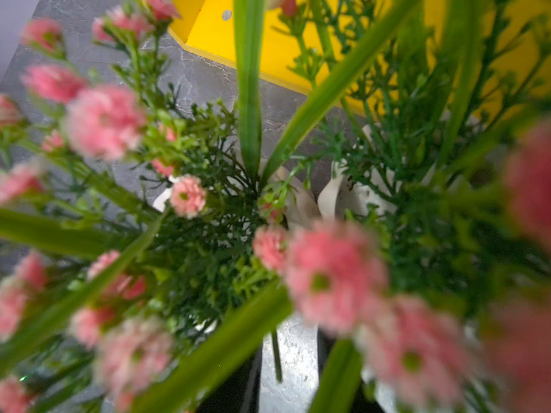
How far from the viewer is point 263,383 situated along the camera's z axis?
177mm

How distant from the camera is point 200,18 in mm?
212

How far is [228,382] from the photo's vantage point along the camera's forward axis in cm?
6.6

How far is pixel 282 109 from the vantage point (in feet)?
0.63

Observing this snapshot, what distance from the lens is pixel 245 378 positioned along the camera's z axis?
0.234 ft

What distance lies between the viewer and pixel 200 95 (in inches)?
8.66

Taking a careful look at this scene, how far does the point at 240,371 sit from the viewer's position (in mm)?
70

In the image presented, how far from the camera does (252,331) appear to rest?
4.8cm

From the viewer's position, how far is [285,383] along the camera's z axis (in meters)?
0.17
